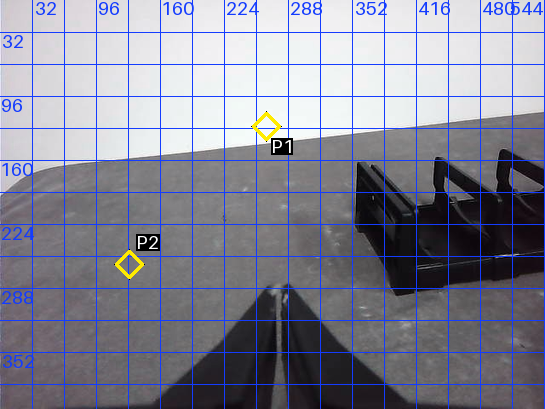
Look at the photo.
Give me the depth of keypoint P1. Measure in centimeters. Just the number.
72.3
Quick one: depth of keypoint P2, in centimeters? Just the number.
40.3
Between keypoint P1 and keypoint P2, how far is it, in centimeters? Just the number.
40.4
